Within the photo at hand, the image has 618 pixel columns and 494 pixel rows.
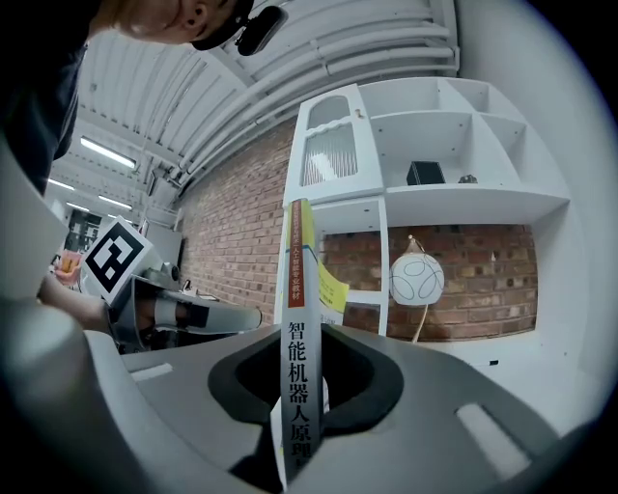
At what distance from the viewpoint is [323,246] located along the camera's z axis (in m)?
0.71

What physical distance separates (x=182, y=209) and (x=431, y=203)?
10.916ft

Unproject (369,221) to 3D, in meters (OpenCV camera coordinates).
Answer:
(0.197, -0.092, 0.451)

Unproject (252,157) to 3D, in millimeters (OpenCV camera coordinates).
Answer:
(-562, -921, 1266)

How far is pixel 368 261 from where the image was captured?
0.60 meters

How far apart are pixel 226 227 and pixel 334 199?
45.26 inches

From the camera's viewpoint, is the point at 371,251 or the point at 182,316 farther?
the point at 371,251

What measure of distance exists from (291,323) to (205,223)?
1.86 meters

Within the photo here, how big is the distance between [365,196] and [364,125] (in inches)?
10.48

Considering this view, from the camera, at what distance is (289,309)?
78 millimetres

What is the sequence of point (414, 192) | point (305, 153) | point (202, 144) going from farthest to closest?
point (202, 144) → point (305, 153) → point (414, 192)

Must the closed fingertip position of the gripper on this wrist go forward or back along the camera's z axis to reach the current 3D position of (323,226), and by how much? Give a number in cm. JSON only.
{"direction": "forward", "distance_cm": 42.7}

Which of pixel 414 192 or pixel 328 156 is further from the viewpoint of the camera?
pixel 328 156

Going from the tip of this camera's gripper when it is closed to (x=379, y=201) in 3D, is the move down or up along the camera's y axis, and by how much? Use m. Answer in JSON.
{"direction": "up", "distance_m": 0.173}

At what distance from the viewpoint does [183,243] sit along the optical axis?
1754 millimetres

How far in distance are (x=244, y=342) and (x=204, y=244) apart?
1.70m

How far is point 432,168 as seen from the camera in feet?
1.04

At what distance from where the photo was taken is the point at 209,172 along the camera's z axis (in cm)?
189.0

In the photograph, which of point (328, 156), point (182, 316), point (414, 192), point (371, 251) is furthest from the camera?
point (371, 251)

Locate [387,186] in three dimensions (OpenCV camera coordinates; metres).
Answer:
(0.332, -0.265, 0.543)

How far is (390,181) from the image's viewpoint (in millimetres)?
542

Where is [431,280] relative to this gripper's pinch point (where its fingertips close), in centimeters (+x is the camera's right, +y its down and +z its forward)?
(25.4, 0.9, 13.5)

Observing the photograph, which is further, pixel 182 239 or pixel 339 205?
pixel 182 239

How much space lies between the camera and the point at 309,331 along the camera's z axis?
0.225 ft

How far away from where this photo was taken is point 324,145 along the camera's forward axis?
0.44 metres

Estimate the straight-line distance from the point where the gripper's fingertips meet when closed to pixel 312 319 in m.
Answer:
0.04

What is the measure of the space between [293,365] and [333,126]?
0.63 metres
